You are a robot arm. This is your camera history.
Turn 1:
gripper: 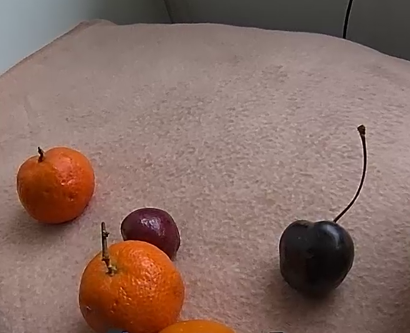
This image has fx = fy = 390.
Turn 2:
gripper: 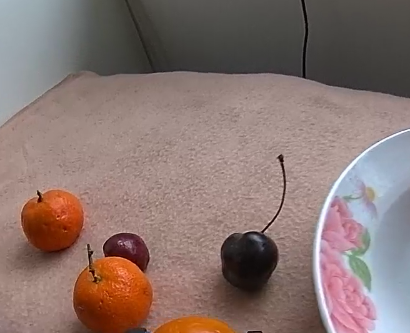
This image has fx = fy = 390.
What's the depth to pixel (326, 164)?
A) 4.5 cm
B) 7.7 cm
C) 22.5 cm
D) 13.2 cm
C
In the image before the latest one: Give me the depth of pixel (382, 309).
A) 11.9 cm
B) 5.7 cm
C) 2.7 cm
A
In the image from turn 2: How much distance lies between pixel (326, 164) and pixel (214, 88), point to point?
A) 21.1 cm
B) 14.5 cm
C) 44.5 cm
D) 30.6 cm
B
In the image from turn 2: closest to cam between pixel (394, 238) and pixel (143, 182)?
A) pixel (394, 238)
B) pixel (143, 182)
A
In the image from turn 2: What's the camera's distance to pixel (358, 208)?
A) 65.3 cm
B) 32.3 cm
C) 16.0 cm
C
